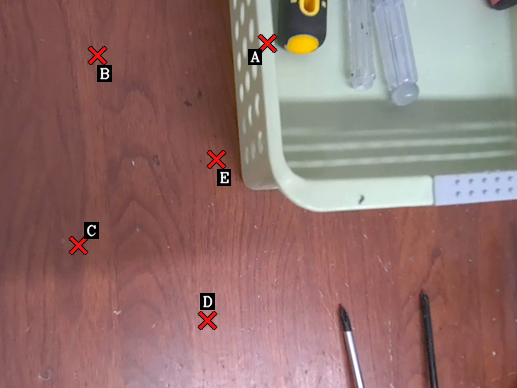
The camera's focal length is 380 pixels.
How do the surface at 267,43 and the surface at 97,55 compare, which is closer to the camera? The surface at 267,43
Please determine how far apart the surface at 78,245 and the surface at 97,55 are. Approximately 9.4 cm
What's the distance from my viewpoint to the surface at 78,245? Approximately 19.1 cm
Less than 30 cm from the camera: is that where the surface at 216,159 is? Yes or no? Yes
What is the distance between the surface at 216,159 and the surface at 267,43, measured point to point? Approximately 8.6 cm
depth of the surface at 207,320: Approximately 20.6 cm
